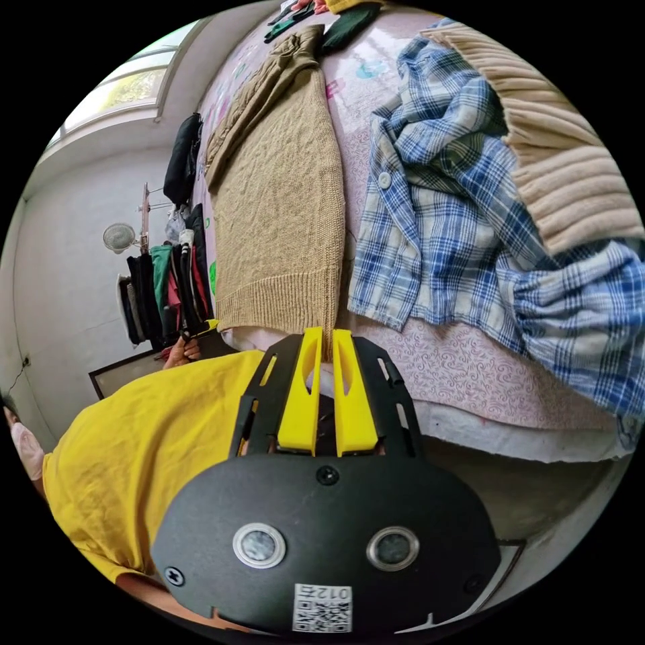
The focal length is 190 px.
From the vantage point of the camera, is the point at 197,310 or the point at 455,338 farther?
the point at 197,310

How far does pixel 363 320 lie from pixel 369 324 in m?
0.011

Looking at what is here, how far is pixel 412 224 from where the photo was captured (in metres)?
0.154

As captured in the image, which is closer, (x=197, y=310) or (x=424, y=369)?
(x=424, y=369)

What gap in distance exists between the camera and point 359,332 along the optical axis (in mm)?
252

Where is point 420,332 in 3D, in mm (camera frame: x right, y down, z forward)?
(108, 3, 191)

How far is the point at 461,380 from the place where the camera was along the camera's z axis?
0.546 feet

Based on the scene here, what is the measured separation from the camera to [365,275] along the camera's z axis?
210mm

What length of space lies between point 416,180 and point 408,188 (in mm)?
13

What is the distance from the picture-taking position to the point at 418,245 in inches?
6.24

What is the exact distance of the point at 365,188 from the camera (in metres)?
0.190

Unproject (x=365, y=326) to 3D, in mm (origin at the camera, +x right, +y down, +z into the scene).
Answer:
(55, -5, 243)

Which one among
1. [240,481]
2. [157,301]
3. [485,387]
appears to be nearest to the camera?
[240,481]

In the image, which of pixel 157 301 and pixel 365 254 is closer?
pixel 365 254

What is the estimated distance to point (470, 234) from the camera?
4.53 inches

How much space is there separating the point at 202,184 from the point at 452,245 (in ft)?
4.047

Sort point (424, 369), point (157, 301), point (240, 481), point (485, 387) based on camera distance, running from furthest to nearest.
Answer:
1. point (157, 301)
2. point (424, 369)
3. point (485, 387)
4. point (240, 481)

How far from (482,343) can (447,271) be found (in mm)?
80

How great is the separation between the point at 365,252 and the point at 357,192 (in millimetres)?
85

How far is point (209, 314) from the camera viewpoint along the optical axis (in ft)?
2.832

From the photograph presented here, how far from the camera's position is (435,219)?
14.0 centimetres

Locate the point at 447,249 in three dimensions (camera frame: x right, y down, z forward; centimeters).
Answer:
(10.6, -6.9, 13.2)

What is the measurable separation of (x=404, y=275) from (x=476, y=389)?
0.145 meters
